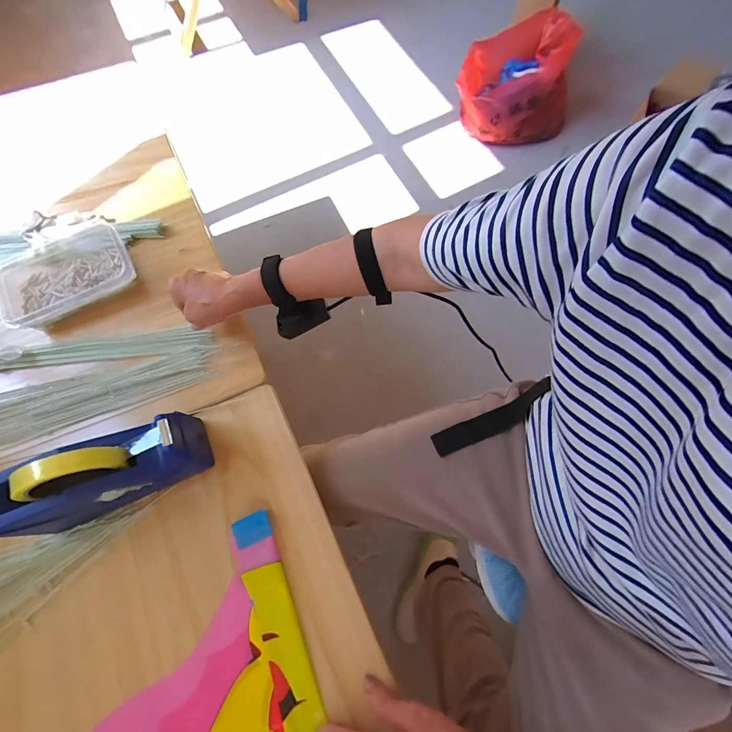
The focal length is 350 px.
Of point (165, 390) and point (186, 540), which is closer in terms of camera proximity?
point (186, 540)

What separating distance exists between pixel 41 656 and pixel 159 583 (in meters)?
0.132

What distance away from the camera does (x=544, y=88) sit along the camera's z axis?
1176 millimetres

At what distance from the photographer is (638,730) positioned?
356 millimetres

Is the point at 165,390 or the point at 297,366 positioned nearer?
the point at 165,390

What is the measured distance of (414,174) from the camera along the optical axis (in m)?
1.344

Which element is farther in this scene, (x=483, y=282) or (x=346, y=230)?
(x=346, y=230)

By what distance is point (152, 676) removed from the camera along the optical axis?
37.6 centimetres

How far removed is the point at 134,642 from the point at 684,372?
1.885ft

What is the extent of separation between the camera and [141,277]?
0.561 meters

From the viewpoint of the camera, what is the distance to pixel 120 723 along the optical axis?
1.180 feet

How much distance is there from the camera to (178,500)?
1.456ft

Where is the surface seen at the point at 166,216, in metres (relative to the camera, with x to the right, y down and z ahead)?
(-0.343, -0.256, 0.599)

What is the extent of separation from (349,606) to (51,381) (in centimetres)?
50.6

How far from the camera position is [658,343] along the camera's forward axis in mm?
196

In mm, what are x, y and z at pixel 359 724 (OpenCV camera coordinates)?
(-7, 382, 359)

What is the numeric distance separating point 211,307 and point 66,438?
0.891 feet

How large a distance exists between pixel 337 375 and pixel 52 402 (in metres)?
0.674

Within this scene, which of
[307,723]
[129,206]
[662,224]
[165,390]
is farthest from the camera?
[129,206]

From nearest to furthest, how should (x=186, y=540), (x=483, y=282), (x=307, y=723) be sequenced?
(x=483, y=282), (x=307, y=723), (x=186, y=540)

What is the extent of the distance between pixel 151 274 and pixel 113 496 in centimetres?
34.8

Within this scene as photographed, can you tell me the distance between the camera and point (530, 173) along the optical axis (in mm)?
1307

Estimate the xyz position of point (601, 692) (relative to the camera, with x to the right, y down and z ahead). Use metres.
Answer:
(0.259, 0.359, 0.373)
